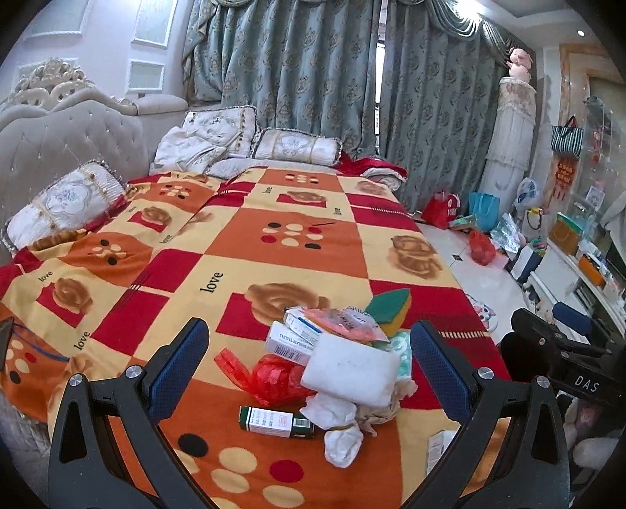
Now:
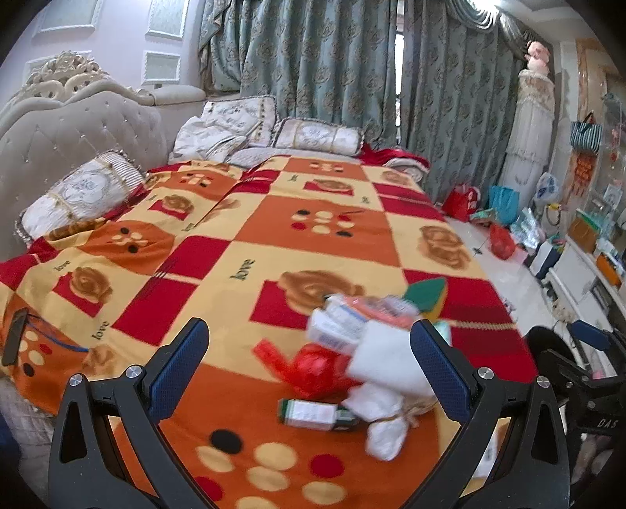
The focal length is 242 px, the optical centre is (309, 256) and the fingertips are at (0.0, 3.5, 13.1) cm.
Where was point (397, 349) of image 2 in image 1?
[352, 360]
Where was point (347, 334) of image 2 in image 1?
[304, 346]
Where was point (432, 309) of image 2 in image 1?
[392, 320]
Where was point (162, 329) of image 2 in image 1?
[136, 339]
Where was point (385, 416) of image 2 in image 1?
[339, 425]
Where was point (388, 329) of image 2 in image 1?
[342, 342]
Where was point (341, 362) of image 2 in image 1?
[296, 372]
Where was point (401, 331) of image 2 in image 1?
[356, 343]
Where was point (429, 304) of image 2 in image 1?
[390, 315]
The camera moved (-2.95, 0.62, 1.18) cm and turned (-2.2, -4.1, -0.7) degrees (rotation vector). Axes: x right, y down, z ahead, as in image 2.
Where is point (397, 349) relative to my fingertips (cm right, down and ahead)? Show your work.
Match in image 1: (352, 360)
Lens distortion: too large to triangulate
Depth by eye ≈ 19.9 cm
Right of the camera ≈ 8.0 cm
Down from the camera ≈ 8.5 cm
Offset = (right, down, depth) - fingertips = (8.0, 8.5, 19.9) - (0.0, 3.5, 13.1) = (8.0, 5.0, 6.8) cm
Between the fingers? no
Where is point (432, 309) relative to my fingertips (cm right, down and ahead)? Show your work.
Match in image 1: (392, 320)
Lens distortion: too large to triangulate
Depth by eye ≈ 27.0 cm
Right of the camera ≈ 15.4 cm
Down from the camera ≈ 6.6 cm
Offset = (right, down, depth) - fingertips = (15.4, 6.6, 27.0) - (0.0, 3.5, 13.1) = (15.4, 3.1, 13.9) cm
Between the fingers? no
